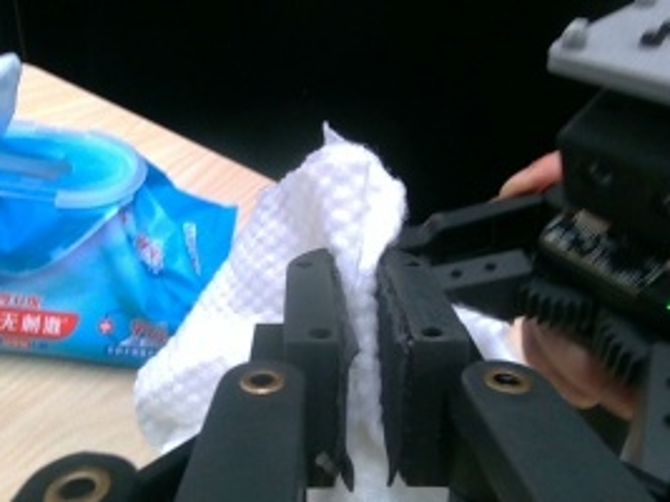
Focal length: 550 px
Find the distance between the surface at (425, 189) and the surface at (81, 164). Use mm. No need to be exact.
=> 683
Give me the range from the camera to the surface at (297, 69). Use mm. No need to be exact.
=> 945
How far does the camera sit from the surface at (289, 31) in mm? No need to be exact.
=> 926
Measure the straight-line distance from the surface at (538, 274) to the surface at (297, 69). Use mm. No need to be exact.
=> 859
